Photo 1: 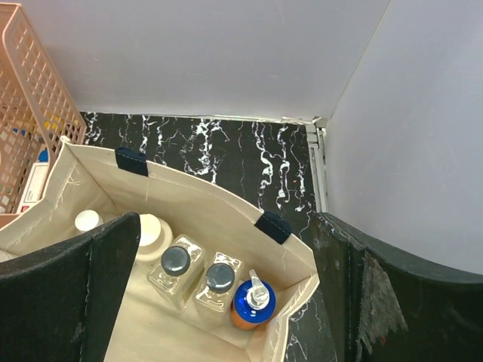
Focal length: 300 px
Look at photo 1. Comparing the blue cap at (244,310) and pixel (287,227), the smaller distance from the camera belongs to pixel (287,227).
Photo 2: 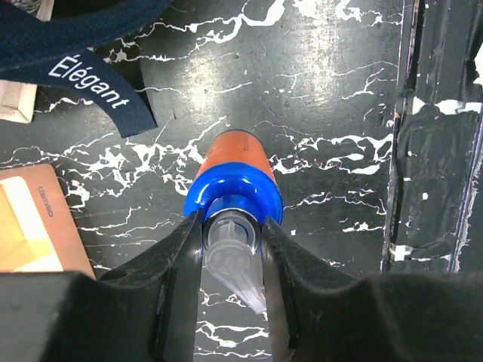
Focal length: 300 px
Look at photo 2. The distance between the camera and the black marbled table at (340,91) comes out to 26.6 cm.
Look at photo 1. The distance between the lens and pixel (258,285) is 35.9 cm.
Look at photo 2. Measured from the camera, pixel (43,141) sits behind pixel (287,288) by 25.8 cm.
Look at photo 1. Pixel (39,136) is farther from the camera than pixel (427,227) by 25.1 cm.
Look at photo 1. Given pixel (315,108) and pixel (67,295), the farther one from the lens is pixel (315,108).
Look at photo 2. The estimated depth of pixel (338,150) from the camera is 28.5 cm.
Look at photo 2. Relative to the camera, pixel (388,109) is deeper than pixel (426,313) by 24.0 cm.
